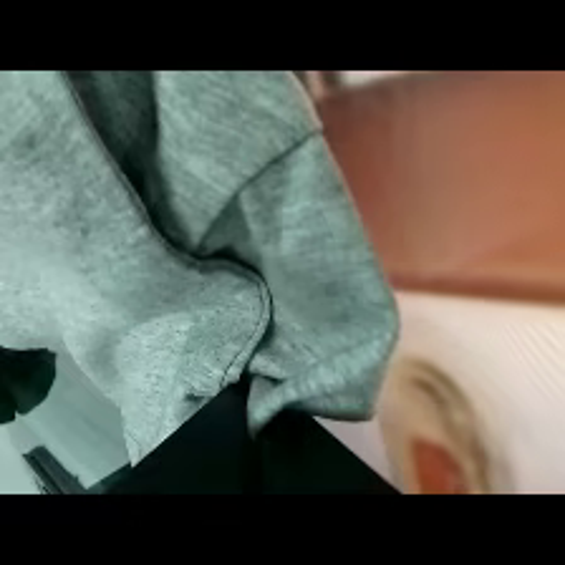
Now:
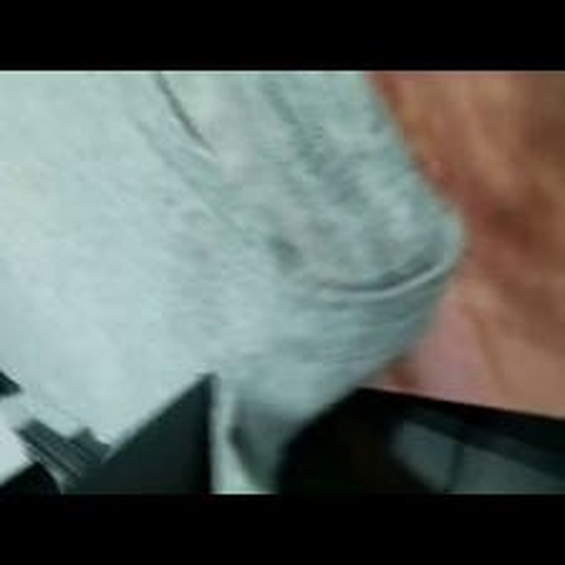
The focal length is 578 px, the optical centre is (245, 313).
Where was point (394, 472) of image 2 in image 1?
on the gripper
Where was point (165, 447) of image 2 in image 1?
on the gripper
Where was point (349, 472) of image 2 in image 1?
on the gripper
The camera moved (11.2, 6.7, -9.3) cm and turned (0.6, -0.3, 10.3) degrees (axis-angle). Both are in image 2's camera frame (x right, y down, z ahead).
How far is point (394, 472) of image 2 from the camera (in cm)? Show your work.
Match in image 1: it moves with the camera, so can't triangulate
Depth by eye ≈ 10.9 cm
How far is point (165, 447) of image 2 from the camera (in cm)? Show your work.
Match in image 1: it moves with the camera, so can't triangulate
Depth by eye ≈ 11.6 cm
